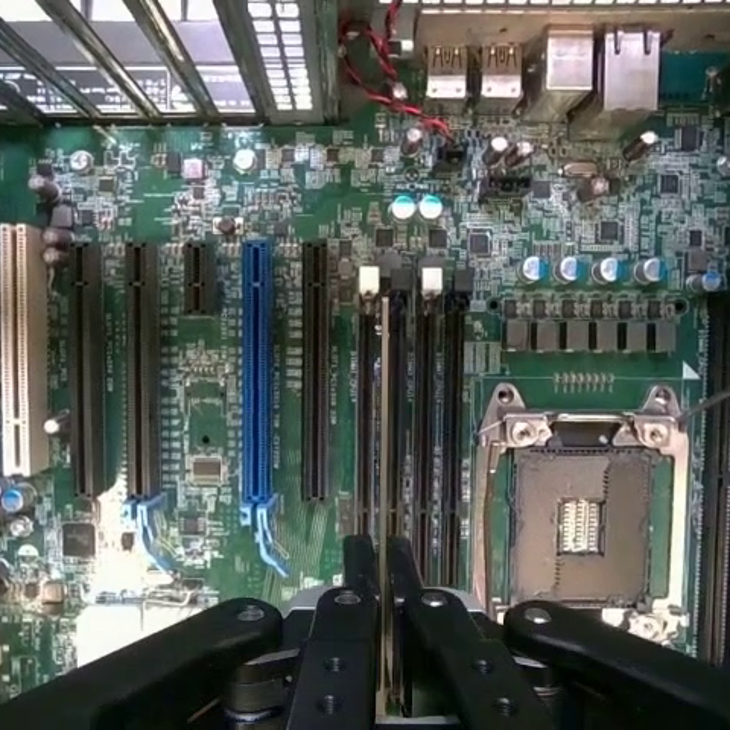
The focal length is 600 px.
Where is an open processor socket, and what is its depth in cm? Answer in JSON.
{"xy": [583, 523], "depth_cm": 21.4}
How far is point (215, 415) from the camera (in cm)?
21.6
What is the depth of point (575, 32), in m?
0.18
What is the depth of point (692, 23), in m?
0.18
